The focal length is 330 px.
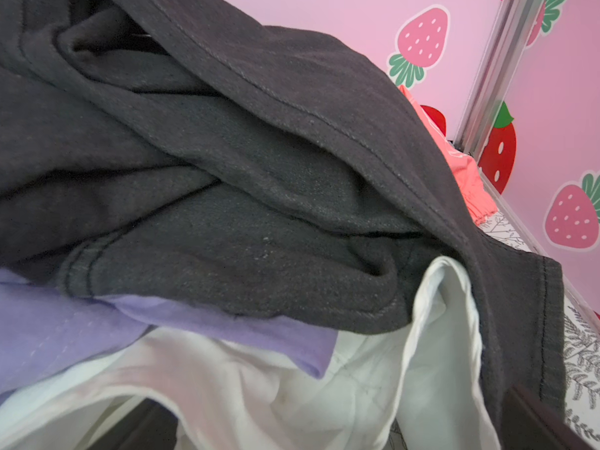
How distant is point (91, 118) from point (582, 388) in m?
0.299

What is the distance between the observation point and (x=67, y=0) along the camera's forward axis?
13.7 centimetres

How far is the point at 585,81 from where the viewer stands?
0.298m

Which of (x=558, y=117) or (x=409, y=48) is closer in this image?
(x=558, y=117)

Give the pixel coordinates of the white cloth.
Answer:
(281, 417)

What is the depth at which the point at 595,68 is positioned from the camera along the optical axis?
28.7cm

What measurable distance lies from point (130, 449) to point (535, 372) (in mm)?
223

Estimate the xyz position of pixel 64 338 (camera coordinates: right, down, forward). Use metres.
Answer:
(-0.071, 0.032, 0.112)

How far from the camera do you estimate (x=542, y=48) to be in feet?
1.158

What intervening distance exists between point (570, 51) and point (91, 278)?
1.465ft

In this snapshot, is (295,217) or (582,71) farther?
(582,71)

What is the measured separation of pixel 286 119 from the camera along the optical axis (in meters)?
0.119

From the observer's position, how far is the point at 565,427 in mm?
69

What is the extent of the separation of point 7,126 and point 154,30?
0.178 feet

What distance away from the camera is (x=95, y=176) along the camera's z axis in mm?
122

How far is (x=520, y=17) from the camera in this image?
1.206ft

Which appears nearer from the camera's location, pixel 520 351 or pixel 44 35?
pixel 44 35

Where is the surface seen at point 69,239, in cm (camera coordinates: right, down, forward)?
(-7.0, 0.4, 11.1)
